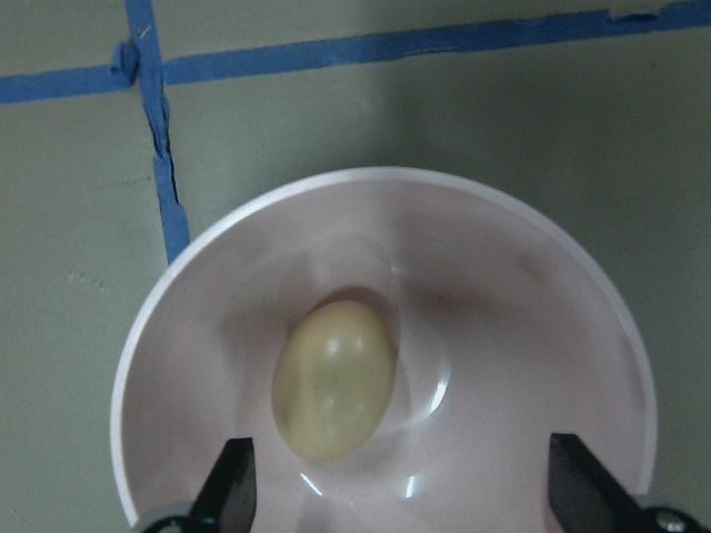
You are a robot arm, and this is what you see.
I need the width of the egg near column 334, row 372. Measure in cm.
4.2 centimetres

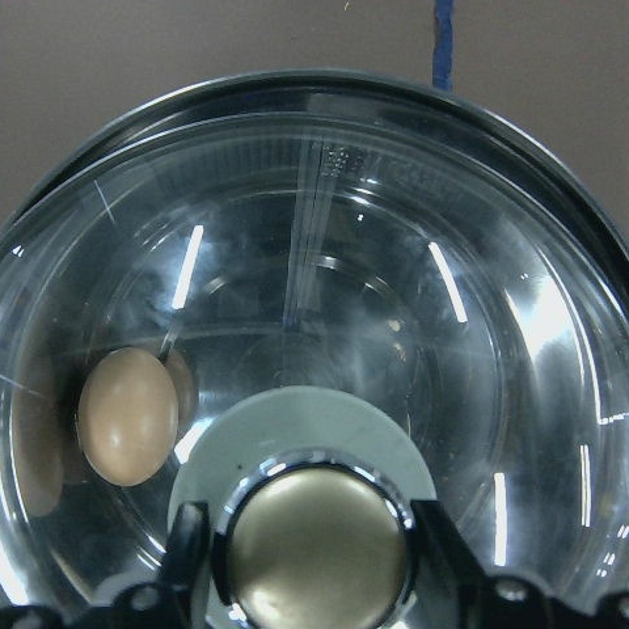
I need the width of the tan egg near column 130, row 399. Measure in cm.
4.0 centimetres

